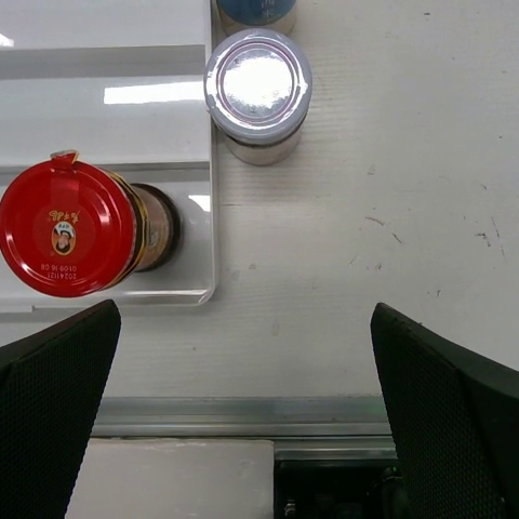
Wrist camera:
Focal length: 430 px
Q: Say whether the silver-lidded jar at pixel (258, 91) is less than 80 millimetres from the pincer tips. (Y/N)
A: N
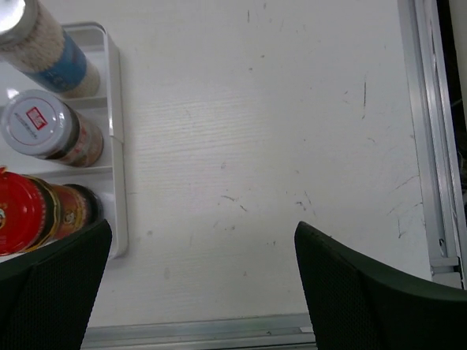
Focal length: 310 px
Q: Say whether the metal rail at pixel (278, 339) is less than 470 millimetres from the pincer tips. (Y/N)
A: Y
